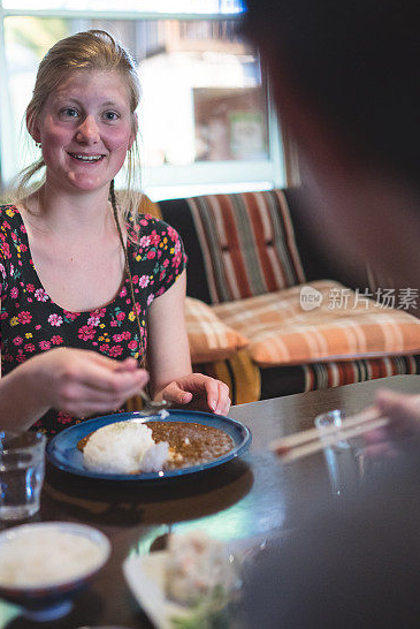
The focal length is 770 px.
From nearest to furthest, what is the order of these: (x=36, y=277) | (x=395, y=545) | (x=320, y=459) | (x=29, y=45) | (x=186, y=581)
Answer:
(x=395, y=545) < (x=186, y=581) < (x=320, y=459) < (x=36, y=277) < (x=29, y=45)

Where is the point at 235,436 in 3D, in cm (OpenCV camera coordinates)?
(4, 17, 110)

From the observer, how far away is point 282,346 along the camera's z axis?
95.3 inches

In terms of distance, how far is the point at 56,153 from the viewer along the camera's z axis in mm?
1449

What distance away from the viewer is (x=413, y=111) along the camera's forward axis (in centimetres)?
28

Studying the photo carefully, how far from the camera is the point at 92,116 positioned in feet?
4.77

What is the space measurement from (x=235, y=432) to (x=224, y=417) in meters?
0.05

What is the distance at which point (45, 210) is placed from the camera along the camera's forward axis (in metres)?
1.53

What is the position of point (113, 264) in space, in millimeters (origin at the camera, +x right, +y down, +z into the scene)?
(-199, -103, 1574)

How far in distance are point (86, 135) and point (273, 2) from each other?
3.91 ft

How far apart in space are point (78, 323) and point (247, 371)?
1.04 meters

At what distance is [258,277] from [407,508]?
2754mm

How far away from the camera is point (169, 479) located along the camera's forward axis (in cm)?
96

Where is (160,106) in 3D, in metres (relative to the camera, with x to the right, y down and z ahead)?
(-0.24, -0.99, 3.63)

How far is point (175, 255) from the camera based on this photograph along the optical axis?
5.48 feet

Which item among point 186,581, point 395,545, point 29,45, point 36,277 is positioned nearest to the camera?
point 395,545

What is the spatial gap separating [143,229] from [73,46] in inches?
15.8

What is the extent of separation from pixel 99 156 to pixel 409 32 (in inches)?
48.7

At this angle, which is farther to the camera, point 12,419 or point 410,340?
point 410,340

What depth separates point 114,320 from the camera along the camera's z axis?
5.00 feet

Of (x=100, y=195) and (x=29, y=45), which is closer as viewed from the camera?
(x=100, y=195)

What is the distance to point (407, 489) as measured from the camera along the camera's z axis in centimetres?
46

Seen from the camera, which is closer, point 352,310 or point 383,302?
point 383,302
